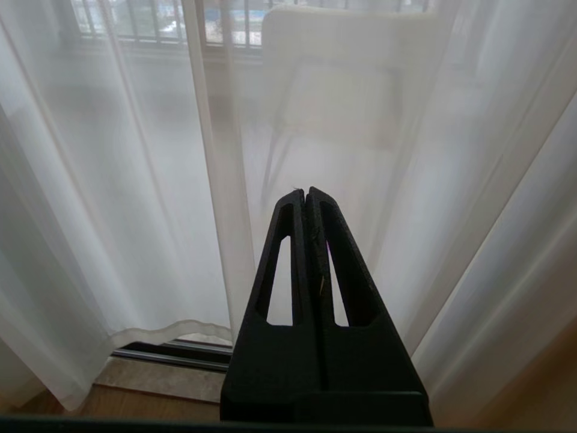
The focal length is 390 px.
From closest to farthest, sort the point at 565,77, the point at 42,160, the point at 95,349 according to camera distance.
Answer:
1. the point at 565,77
2. the point at 42,160
3. the point at 95,349

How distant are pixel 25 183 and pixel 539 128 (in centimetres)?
77.9

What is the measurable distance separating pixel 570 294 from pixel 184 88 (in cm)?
61.2

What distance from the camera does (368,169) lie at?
1.850 feet

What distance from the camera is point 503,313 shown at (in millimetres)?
637

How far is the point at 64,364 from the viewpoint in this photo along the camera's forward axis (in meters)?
0.944

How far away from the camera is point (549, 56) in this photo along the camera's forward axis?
1.441ft

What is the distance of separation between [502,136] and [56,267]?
83.6 centimetres

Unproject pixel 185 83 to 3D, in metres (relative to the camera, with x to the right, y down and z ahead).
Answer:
(-0.141, -0.179, 0.518)

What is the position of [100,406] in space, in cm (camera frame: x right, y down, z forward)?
(-52.1, 52.6, 103.6)

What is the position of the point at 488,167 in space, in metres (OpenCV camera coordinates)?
(0.269, -0.066, 0.534)

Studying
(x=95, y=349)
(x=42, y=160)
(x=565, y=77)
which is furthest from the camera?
(x=95, y=349)

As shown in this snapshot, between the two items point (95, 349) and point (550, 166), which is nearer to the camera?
point (550, 166)

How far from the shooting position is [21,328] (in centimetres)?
79.7

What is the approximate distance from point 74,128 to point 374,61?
17.95 inches

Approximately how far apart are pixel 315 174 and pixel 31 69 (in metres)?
0.428

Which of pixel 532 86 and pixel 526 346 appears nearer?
pixel 532 86

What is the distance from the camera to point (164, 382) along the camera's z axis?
111.1cm

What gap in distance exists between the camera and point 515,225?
0.564 m

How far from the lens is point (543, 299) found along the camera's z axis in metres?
0.584

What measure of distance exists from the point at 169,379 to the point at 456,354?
79.2 centimetres

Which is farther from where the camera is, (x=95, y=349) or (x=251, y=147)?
(x=95, y=349)

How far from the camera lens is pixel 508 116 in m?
0.485
